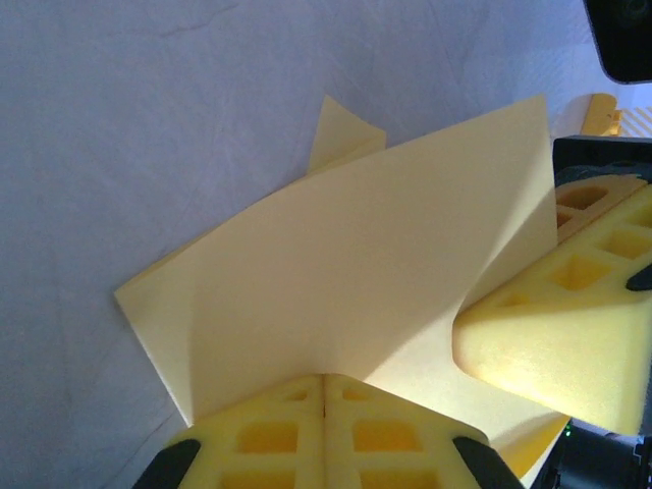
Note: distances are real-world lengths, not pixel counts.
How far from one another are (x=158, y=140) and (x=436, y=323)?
2.81 inches

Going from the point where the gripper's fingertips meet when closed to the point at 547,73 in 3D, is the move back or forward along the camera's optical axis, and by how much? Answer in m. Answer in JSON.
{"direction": "forward", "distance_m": 0.135}

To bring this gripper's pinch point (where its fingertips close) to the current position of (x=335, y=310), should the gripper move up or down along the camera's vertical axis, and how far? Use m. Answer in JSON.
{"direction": "up", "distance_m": 0.022}

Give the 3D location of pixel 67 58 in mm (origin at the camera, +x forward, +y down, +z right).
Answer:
(50, -24, -32)

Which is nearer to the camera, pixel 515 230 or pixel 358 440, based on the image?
pixel 358 440

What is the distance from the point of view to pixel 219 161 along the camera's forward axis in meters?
0.070

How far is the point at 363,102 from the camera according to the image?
98mm

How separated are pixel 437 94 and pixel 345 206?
0.071 meters

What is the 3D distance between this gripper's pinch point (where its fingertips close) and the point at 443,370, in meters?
0.031

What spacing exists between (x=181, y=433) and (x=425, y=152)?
0.070 meters

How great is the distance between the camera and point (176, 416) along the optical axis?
0.229ft

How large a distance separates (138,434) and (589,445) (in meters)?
0.445

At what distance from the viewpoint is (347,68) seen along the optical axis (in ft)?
0.303

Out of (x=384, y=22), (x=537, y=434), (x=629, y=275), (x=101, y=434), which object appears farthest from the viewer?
(x=537, y=434)

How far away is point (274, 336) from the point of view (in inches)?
3.03

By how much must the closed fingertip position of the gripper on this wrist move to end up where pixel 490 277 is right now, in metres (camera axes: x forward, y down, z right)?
(0.003, -0.028, 0.040)

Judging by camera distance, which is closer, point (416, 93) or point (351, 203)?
point (351, 203)

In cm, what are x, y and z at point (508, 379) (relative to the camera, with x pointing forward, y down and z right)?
(9.2, 3.1, 4.4)

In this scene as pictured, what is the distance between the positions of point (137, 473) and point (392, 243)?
0.062 meters

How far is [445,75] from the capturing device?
0.130 metres

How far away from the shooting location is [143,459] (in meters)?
0.066

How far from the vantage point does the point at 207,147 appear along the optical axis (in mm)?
67

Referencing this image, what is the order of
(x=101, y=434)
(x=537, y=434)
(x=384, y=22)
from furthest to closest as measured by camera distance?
(x=537, y=434) → (x=384, y=22) → (x=101, y=434)

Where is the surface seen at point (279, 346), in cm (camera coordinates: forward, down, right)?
(7.8, 2.0, -0.8)

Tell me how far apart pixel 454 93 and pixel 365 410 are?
11.2 cm

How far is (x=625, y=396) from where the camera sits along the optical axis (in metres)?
0.080

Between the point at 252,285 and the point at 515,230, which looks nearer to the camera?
the point at 252,285
